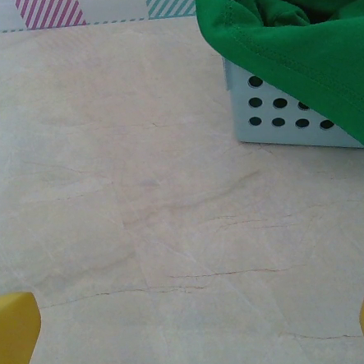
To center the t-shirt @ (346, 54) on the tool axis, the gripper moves 6.9 cm right and 6.1 cm up.
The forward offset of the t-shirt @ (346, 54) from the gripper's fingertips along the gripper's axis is 9.4 cm.
